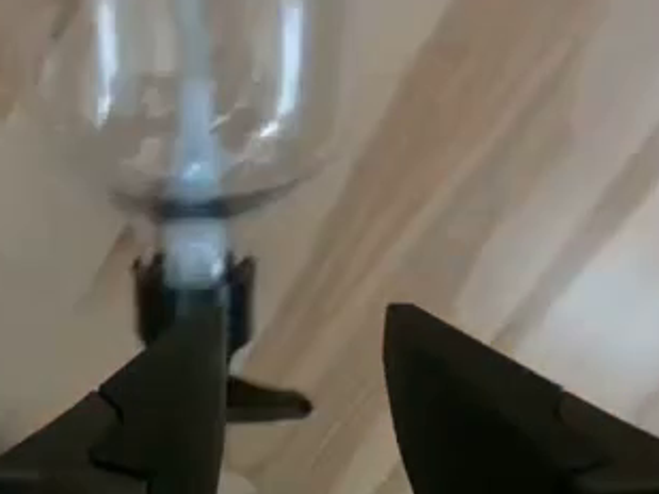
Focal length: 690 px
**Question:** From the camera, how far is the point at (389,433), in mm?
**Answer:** The camera is 251 millimeters from the point at (389,433).

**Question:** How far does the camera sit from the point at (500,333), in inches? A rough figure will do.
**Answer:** That's 10 inches.

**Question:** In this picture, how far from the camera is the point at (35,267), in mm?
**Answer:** 188 millimeters.

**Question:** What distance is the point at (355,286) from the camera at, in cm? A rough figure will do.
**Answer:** The camera is 23 centimeters from the point at (355,286).

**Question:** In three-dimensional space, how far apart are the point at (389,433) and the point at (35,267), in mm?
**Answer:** Straight line: 135 millimeters.

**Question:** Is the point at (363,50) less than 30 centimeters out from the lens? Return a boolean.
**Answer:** true

